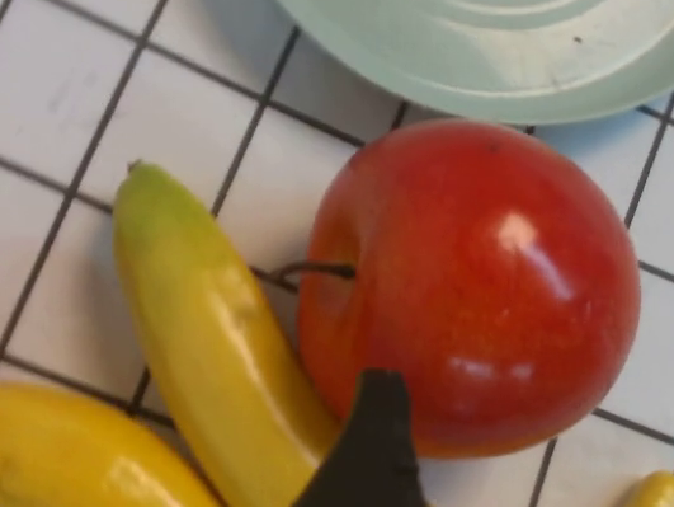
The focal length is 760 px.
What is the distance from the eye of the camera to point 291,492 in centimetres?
19.0

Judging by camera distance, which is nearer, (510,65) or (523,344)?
(523,344)

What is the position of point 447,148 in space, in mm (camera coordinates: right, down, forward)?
(26, -25, 179)

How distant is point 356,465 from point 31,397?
0.475 ft

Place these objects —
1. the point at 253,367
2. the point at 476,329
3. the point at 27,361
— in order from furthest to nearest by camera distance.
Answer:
1. the point at 27,361
2. the point at 253,367
3. the point at 476,329

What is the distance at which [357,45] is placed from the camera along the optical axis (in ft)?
0.794

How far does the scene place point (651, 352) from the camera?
0.801 ft

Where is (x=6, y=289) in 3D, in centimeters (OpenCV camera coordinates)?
(-9.7, 1.1, 22.6)

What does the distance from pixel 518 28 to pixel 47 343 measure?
0.176 meters

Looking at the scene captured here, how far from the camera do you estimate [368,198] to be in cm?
18.2

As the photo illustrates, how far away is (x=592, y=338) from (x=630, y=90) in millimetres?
105

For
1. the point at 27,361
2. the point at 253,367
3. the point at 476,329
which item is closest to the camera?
the point at 476,329

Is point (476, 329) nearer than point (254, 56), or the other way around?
point (476, 329)

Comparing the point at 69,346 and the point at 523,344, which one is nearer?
the point at 523,344

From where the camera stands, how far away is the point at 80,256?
0.230 m

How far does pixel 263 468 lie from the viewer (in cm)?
19.0

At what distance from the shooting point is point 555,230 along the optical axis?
0.168 metres

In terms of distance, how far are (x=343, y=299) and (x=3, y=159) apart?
119mm

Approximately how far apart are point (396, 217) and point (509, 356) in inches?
1.55

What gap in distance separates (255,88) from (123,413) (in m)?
0.107

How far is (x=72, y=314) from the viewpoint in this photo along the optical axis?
227mm

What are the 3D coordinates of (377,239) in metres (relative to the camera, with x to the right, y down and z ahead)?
(0.009, -0.003, 0.175)

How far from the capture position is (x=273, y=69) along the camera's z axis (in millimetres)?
242
